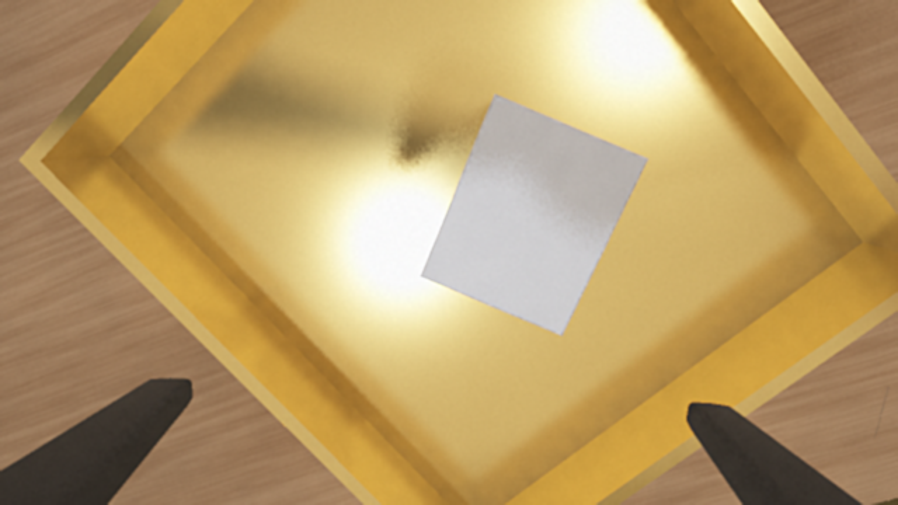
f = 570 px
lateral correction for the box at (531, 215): right
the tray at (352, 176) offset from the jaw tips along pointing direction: 15 cm
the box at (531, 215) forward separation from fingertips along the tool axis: 10 cm
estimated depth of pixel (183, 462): 29 cm
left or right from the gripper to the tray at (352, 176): left
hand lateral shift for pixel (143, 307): left by 14 cm
